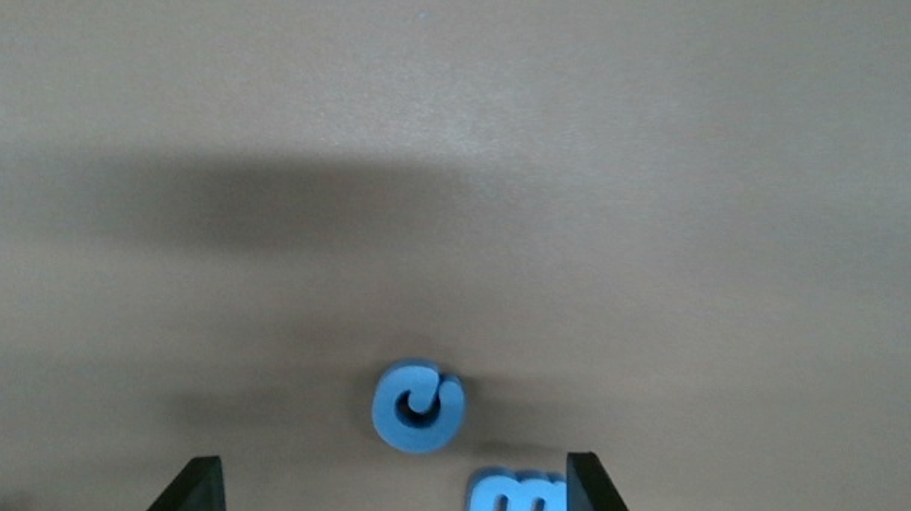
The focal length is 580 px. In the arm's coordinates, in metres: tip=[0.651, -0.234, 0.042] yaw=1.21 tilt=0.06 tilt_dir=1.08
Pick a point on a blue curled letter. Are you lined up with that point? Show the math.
Blue curled letter: at (420, 402)
Where the gripper would land: (395, 407)
Gap right in the image ≈ 0.009 m
Gap up in the image ≈ 0.001 m
Image right, in the arm's axes = (cos(yaw), sin(yaw)) = (cos(1.21), sin(1.21)) = (0.353, 0.936)
Image up, in the arm's axes = (-sin(yaw), cos(yaw)) = (-0.936, 0.353)
Move = gap right × image right + gap up × image up = 0.009 × (0.353, 0.936) + 0.001 × (-0.936, 0.353) = (0.002, 0.009) m
Target = tip + move = (0.651, -0.234) + (0.002, 0.009) = (0.653, -0.225) m
Distance to move = √(0.002² + 0.009²) = 0.009 m
Lined up (within 0.02 m)? 0.009 < 0.02, so yes
